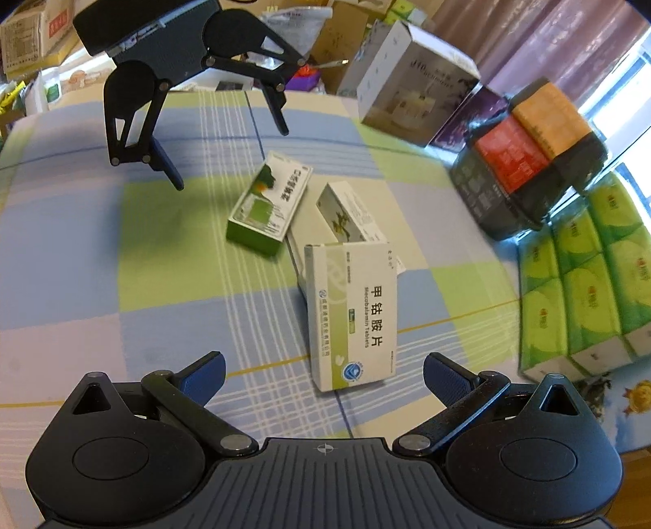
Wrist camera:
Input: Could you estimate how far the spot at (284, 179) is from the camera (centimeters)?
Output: About 30.0 cm.
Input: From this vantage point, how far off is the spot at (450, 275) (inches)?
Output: I'd estimate 14.8 in.
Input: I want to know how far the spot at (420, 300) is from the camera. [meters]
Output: It's 0.337 m away.
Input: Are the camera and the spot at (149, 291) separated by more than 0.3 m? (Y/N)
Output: N
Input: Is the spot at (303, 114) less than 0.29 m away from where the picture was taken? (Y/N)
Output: N
